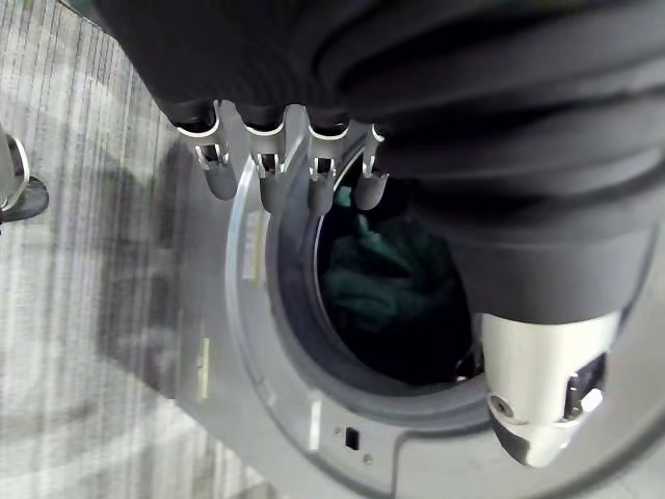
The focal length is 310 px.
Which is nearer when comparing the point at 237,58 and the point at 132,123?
the point at 237,58

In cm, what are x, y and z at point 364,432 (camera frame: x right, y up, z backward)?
(2.2, -15.9, -28.9)

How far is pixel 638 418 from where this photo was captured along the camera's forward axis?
0.16m

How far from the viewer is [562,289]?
7.5cm

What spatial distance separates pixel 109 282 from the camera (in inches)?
20.18

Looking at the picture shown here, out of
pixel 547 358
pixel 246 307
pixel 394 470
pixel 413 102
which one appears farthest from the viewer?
pixel 246 307

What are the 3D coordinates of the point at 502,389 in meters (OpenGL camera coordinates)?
(0.061, -0.049, -0.119)

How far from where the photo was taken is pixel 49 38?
45.9 cm

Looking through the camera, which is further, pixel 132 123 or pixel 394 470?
pixel 132 123

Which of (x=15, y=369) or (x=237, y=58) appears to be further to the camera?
(x=15, y=369)

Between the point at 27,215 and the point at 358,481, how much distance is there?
1.827ft

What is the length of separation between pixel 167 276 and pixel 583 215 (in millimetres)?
621

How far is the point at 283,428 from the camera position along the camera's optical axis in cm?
35.3

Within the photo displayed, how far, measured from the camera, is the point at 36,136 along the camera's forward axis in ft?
1.49

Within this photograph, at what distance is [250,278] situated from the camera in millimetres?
411

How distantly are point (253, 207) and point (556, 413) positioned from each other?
380mm

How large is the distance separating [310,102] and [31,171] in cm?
58.4

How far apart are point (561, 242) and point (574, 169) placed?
0.02 metres

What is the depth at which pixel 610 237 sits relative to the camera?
0.226 feet

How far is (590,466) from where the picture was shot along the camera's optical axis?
172mm

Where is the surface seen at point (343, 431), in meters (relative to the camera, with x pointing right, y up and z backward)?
(0.003, -0.166, -0.304)

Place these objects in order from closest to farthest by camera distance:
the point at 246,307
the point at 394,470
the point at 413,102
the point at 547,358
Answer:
1. the point at 413,102
2. the point at 547,358
3. the point at 394,470
4. the point at 246,307

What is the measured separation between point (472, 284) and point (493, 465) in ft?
0.64
